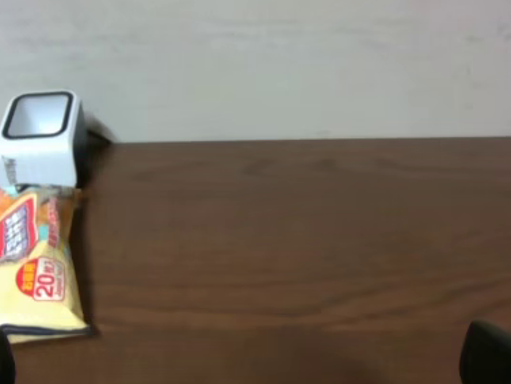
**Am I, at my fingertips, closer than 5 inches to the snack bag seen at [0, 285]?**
No

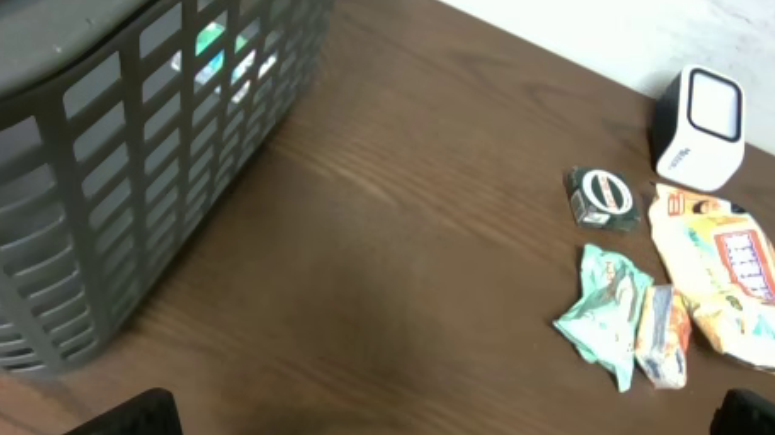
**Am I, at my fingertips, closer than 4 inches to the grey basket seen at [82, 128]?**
No

